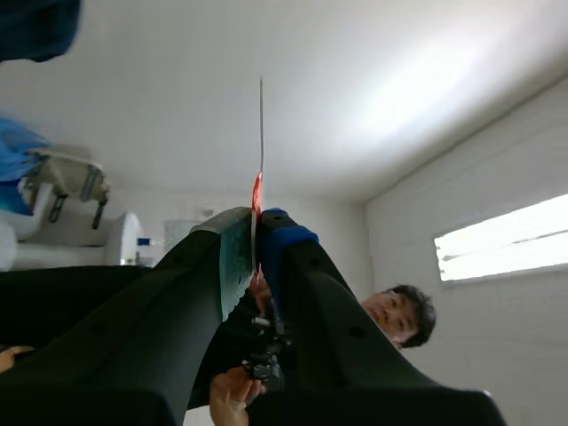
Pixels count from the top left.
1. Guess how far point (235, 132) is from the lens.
Point (235, 132) sits about 1.790 meters away.
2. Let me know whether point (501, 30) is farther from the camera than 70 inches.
nope
